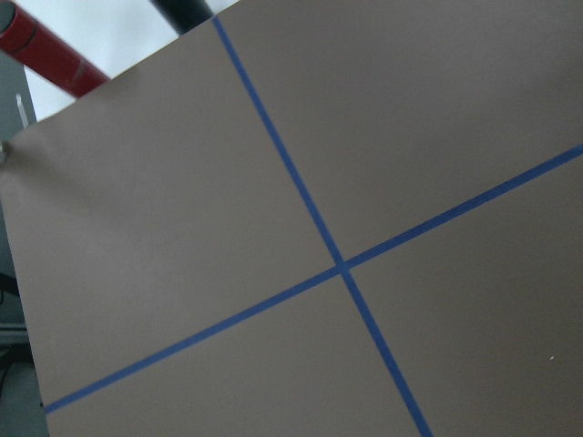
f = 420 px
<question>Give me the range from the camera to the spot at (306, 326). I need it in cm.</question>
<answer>Roughly 44.9 cm</answer>
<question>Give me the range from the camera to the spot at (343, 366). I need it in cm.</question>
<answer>Roughly 42.9 cm</answer>
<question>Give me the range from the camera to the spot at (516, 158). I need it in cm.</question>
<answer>Roughly 43.2 cm</answer>
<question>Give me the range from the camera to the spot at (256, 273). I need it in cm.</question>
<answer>Roughly 47.8 cm</answer>
